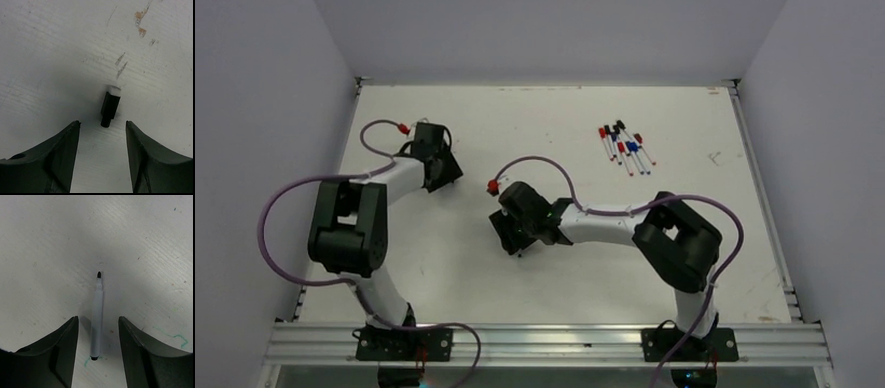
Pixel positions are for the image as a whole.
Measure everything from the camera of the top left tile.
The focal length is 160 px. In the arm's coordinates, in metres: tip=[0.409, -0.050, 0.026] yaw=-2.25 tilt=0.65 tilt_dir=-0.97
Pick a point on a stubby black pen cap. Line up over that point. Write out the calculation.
Stubby black pen cap: pixel (111, 107)
Going straight down, the gripper lands at: (104, 122)
Offset right in the image ≈ 0.006 m
Offset up in the image ≈ 0.014 m
Image right, in the arm's axes = (cos(yaw), sin(yaw)) = (cos(-2.25), sin(-2.25)) = (-0.628, -0.778)
Image up, in the arm's axes = (-sin(yaw), cos(yaw)) = (0.778, -0.628)
Move = offset right · image right + offset up · image up = 0.006 · (-0.628, -0.778) + 0.014 · (0.778, -0.628) = (0.007, -0.013) m
Target = tip + move = (0.409, -0.050) + (0.007, -0.013) = (0.416, -0.063) m
Length of the move = √(0.007² + (-0.013)²) = 0.015 m
Already lined up (within 0.02 m)? 0.015 < 0.02, so yes
